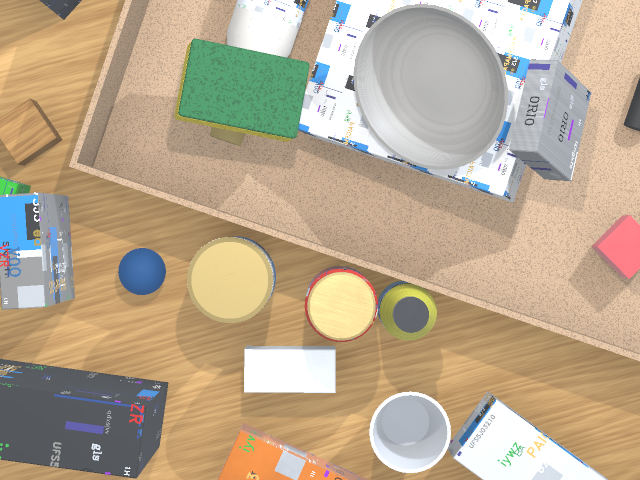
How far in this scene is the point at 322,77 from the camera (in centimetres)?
168.1

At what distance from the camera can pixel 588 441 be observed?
1744mm

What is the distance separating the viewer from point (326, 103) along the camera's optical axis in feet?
5.51

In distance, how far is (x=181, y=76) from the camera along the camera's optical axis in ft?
5.71

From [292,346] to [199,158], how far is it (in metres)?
0.19

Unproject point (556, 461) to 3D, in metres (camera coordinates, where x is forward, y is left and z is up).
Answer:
(1.659, -0.206, -0.193)

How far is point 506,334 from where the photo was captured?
1.74 meters

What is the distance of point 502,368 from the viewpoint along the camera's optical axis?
1.74m

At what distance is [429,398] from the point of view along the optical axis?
1651mm

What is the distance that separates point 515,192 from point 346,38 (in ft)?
0.66

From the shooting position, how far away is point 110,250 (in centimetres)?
174.3

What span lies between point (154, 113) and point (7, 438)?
362 millimetres

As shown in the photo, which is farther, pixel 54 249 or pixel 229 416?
pixel 229 416

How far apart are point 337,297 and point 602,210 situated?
0.29 meters

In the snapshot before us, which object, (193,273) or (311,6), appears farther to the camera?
(311,6)

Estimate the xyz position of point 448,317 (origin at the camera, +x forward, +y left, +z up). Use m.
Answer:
(1.744, -0.117, -0.071)
